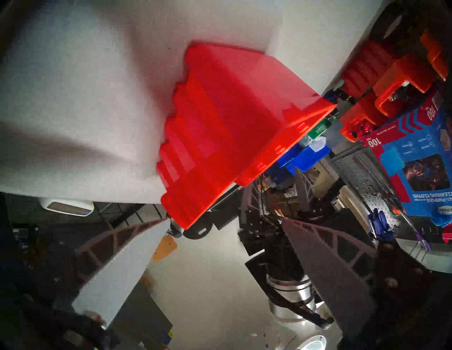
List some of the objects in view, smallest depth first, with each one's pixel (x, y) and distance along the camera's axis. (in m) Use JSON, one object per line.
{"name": "red plastic bin", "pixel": [238, 111], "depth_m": 0.075}
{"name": "orange plastic clamp", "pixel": [373, 60], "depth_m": 0.290}
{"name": "orange plastic clamp", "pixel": [365, 110], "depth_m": 0.330}
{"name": "blue handled pliers", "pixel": [382, 231], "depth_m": 0.629}
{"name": "metal pegboard", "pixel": [345, 166], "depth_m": 0.761}

